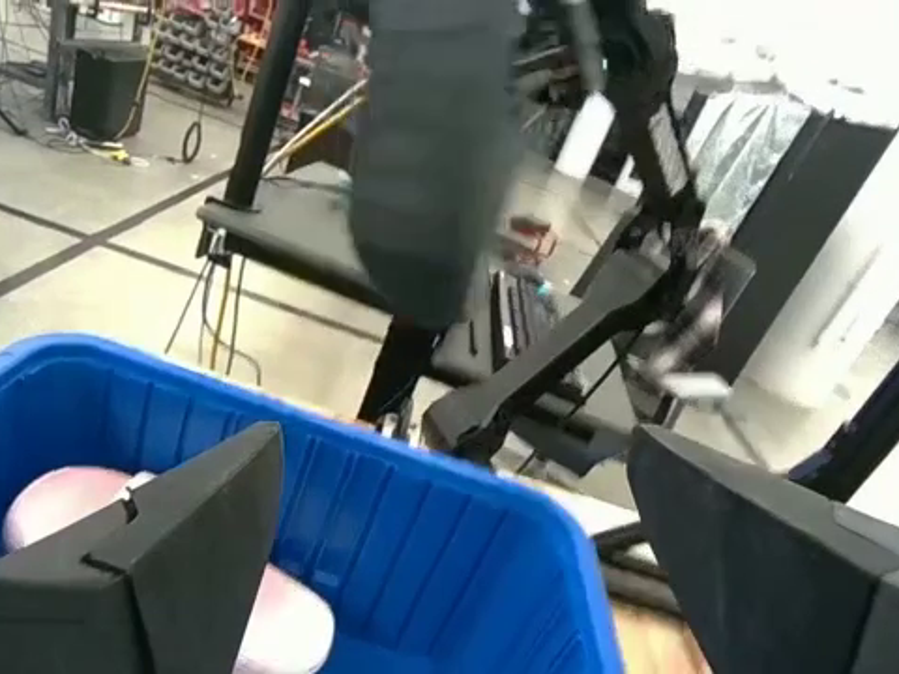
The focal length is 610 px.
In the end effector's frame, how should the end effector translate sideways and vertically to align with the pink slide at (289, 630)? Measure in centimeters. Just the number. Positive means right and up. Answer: (-9.8, -30.3)
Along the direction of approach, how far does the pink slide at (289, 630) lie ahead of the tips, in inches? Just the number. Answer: 10.1
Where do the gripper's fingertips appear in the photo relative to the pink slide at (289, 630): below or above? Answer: above
